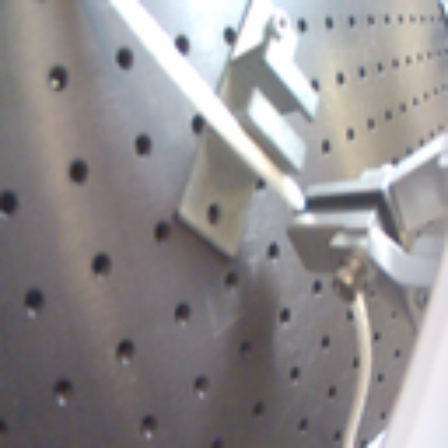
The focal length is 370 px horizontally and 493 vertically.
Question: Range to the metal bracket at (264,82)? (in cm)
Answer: It's roughly 13 cm from the lens.

